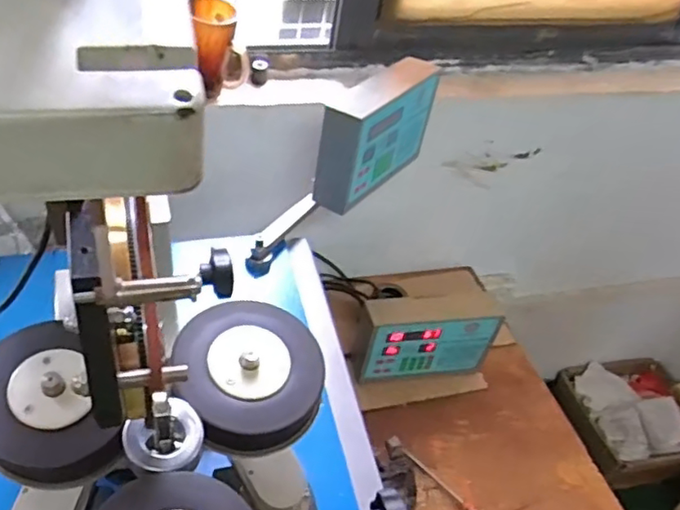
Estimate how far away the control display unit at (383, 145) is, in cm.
89.3
